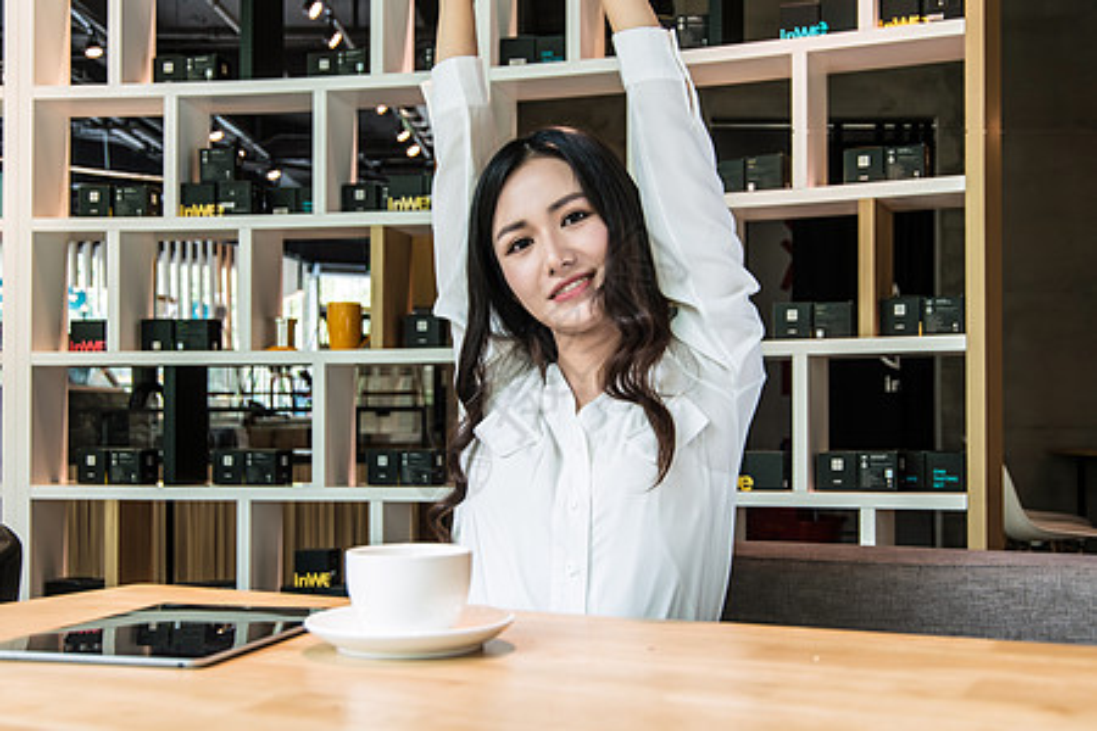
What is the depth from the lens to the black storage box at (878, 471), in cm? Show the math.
Opposite edges: (857, 471), (899, 471)
Actual size parallel to the image plane ≈ 10.4 cm
Size in pixels = 899 − 857 = 42 px
Focal length ≈ 1230 px
Distance = focal length × actual size / size in pixels = 1230 × 10.4 / 42 = 304.6 cm
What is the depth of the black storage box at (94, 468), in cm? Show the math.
Opposite edges: (92, 447), (92, 484)
Actual size parallel to the image plane ≈ 11.0 cm
Size in pixels = 484 − 447 = 37 px
Distance = focal length × actual size / size in pixels = 1230 × 11.0 / 37 = 365.7 cm
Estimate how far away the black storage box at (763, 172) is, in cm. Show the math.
Opposite edges: (744, 172), (788, 172)
Actual size parallel to the image plane ≈ 11.4 cm
Size in pixels = 788 − 744 = 44 px
Distance = focal length × actual size / size in pixels = 1230 × 11.4 / 44 = 318.7 cm
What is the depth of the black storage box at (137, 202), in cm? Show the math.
Opposite edges: (112, 200), (161, 200)
Actual size parallel to the image plane ≈ 14.5 cm
Size in pixels = 161 − 112 = 49 px
Distance = focal length × actual size / size in pixels = 1230 × 14.5 / 49 = 364.0 cm
